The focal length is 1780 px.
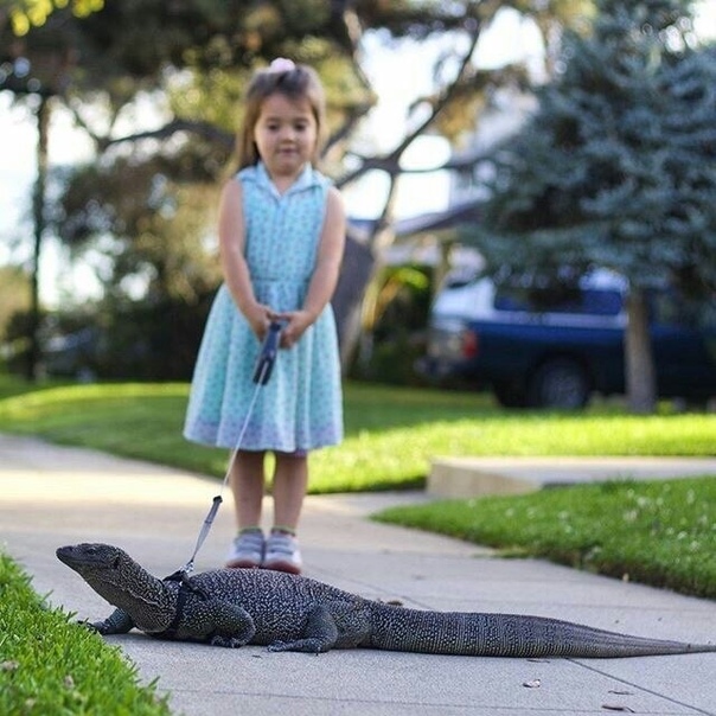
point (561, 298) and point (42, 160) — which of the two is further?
point (42, 160)

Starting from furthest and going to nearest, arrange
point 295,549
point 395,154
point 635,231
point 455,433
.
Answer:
1. point 395,154
2. point 635,231
3. point 455,433
4. point 295,549

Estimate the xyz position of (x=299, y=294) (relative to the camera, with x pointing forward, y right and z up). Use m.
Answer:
(7.63, -0.25, 0.27)

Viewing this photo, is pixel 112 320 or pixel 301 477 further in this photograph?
pixel 112 320

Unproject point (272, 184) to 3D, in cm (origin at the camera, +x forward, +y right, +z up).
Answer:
(777, -38, 76)

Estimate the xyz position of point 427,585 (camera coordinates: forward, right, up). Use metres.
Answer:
(7.40, 0.29, -0.95)

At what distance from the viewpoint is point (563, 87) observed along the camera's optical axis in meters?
21.1

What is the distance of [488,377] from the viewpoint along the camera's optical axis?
75.7ft

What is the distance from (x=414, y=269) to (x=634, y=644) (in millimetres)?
28849

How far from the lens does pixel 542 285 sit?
840 inches

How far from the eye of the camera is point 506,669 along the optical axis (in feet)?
18.1

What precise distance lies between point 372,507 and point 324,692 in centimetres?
686

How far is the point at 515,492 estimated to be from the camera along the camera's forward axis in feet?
37.7

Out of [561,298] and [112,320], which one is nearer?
[561,298]

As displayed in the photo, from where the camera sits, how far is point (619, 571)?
8211 mm

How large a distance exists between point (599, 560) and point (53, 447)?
9.94 metres

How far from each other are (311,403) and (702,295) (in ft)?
46.4

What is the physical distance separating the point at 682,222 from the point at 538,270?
177 cm

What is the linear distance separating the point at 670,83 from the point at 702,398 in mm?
4882

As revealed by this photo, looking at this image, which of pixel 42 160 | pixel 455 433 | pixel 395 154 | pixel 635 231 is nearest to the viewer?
pixel 455 433

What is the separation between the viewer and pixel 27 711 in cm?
402

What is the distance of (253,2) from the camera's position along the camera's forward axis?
84.2 ft

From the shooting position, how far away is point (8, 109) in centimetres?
2911
